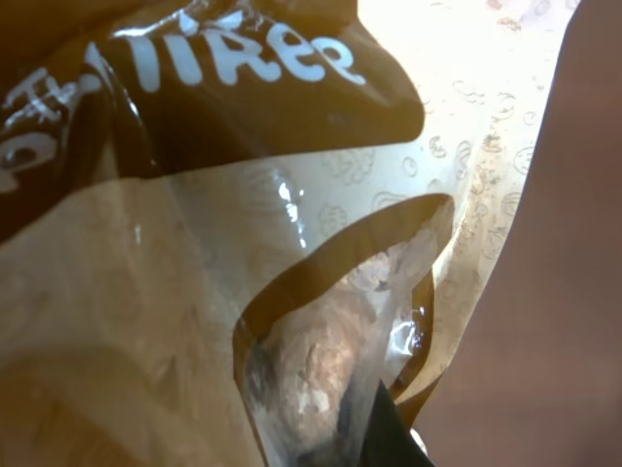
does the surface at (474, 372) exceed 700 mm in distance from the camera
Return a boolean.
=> false
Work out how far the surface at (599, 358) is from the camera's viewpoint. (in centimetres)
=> 54.6 cm or so.
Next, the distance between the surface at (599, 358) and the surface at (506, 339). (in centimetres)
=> Around 14.2 cm.
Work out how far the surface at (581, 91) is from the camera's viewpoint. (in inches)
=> 22.1 in, roughly.
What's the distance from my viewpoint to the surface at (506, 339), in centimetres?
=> I'd say 50.8 cm.
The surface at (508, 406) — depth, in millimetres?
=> 504 mm or so.
